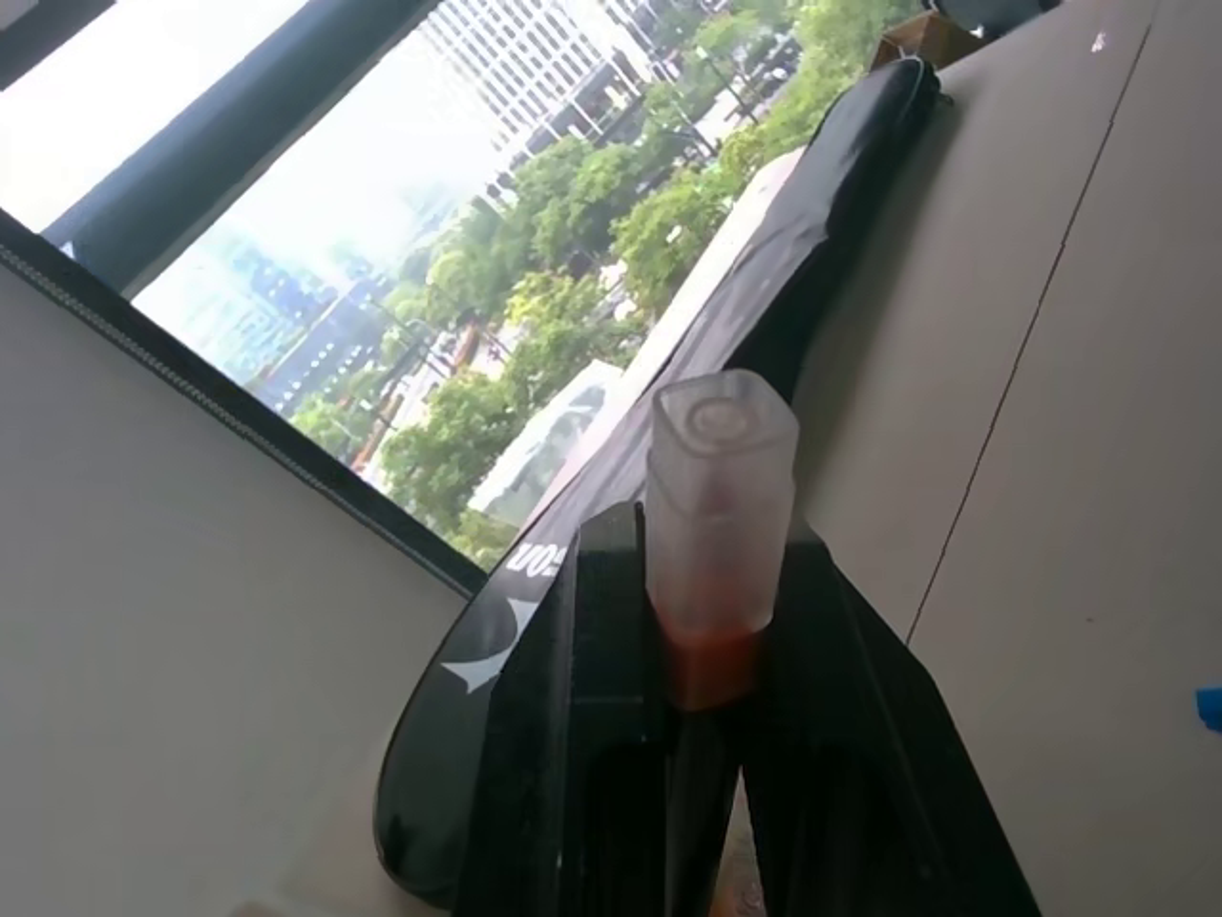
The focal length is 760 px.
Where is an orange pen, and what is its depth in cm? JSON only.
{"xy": [716, 545], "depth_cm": 6.3}
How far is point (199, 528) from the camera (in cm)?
81.3
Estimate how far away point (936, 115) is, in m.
0.53
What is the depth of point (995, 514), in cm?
26.7
